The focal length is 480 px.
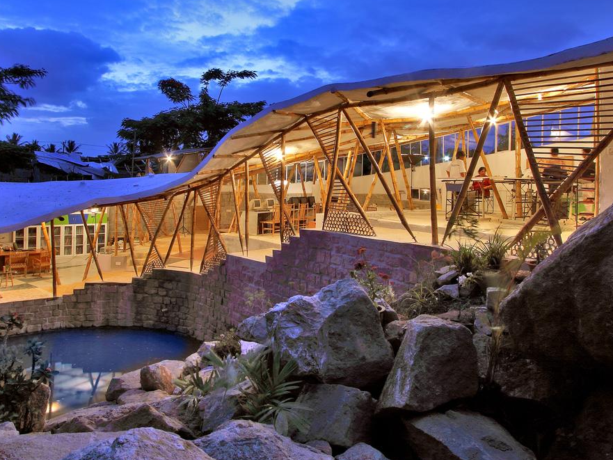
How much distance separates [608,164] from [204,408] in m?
6.12

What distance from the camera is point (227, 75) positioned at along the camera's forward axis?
29.7m

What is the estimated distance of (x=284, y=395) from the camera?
354 cm

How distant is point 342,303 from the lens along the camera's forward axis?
3524 mm

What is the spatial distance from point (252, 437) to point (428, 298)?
2891 millimetres

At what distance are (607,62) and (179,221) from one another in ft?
36.7

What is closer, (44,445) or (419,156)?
(44,445)

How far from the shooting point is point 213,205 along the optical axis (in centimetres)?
1337

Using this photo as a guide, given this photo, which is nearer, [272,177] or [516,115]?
[516,115]

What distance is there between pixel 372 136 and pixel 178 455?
9.77 metres

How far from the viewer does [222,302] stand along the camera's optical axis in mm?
12172

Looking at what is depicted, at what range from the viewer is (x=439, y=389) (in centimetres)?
292

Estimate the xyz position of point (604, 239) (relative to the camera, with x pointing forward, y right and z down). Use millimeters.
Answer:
(2475, 1531, 50)

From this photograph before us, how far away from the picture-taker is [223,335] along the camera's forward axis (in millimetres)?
7216

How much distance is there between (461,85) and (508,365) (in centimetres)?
463

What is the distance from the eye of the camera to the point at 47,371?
5.65m

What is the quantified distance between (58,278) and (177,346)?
4.50 meters

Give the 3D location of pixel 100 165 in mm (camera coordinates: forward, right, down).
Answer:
(35663, -15119, -4706)

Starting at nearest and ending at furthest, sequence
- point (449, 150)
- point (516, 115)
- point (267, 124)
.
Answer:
point (516, 115) → point (267, 124) → point (449, 150)

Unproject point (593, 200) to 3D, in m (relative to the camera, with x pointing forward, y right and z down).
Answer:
(8.55, 5.08, -0.53)

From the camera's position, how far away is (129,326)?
44.2ft

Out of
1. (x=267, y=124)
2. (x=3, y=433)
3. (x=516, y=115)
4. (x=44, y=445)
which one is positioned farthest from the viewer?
(x=267, y=124)

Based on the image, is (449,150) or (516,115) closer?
(516,115)
